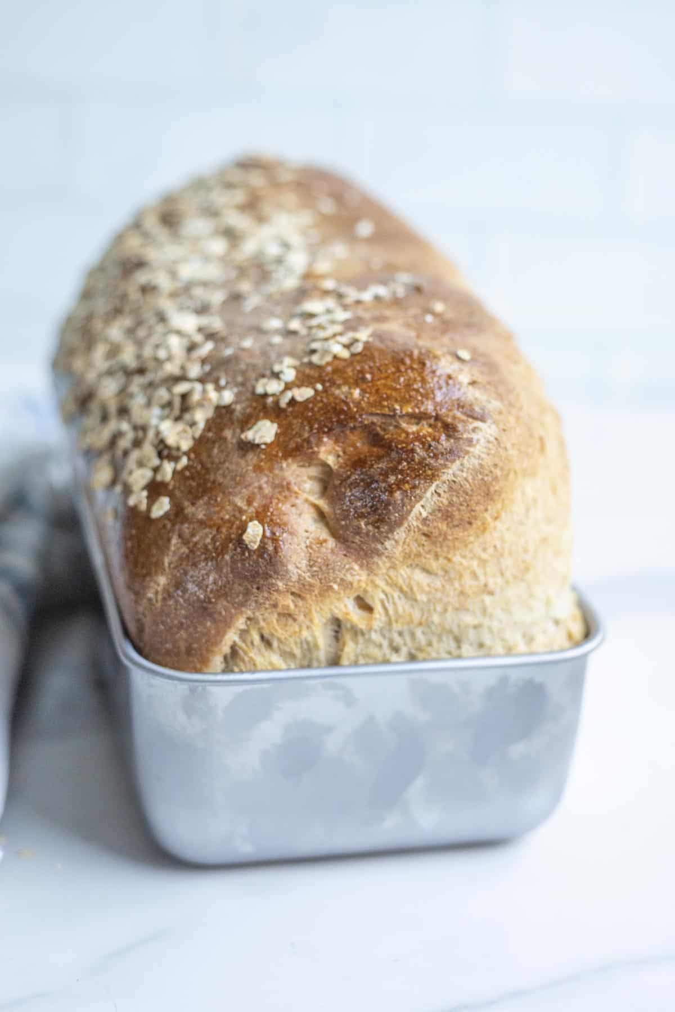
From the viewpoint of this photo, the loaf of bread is 46 centimetres away.
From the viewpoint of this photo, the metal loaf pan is 45 centimetres away.
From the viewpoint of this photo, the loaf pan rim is 44 centimetres away.
